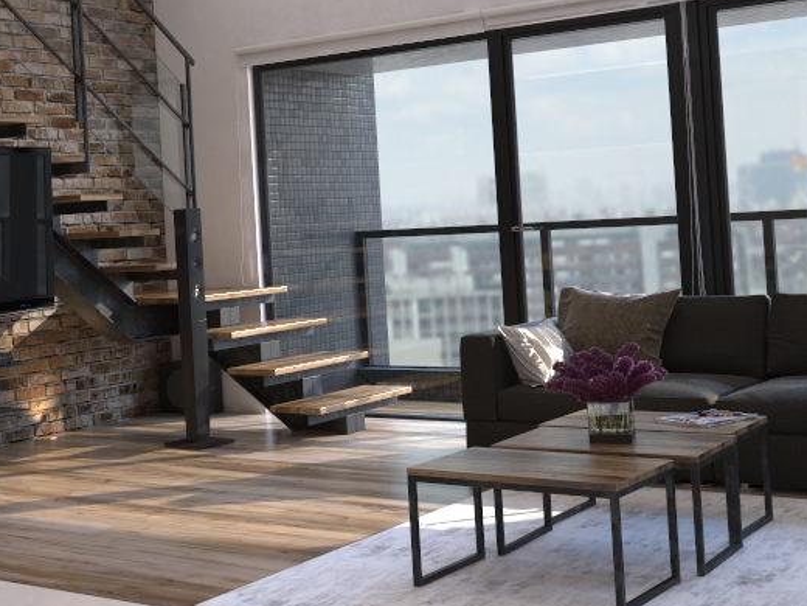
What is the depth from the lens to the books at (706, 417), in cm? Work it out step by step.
Opposite edges: (664, 423), (753, 413)
True span across the view ≈ 30.6 cm
Span in pixels = √((753 - 664)² + (423 - 413)²) = 90 px
Focal length ≈ 1380 px
Depth = focal length × true span / span in pixels = 1380 × 30.6 / 90 = 469.2 cm
